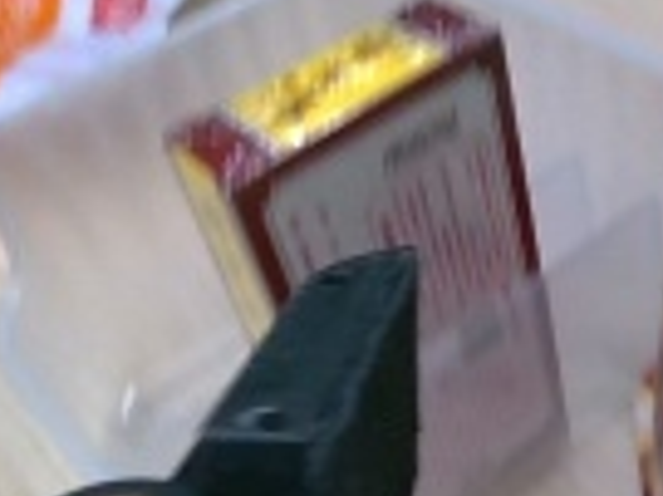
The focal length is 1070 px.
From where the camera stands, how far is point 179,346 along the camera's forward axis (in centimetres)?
32.8

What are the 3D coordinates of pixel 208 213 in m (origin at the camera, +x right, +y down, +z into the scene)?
(-0.020, -0.006, 0.194)

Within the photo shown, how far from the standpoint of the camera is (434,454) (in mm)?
239

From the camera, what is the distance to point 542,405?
25.5 cm

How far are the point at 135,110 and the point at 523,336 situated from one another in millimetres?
119

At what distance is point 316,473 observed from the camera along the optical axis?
0.233 feet

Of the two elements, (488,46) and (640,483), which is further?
(640,483)

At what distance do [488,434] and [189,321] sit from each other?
4.36 inches

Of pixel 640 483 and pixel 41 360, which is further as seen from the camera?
pixel 41 360

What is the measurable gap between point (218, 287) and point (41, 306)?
51 mm

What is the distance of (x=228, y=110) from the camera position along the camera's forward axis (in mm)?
195

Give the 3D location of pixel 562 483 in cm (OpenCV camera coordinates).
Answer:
(5.8, 6.0, 26.6)

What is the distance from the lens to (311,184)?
188mm

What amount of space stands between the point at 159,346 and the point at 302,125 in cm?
15.3

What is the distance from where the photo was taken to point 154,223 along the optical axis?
30.6 cm

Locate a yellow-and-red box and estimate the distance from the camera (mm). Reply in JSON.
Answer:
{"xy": [380, 179], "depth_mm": 196}

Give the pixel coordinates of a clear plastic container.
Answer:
(81, 223)

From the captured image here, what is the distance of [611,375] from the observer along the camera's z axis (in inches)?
10.56

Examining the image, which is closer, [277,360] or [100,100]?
[277,360]
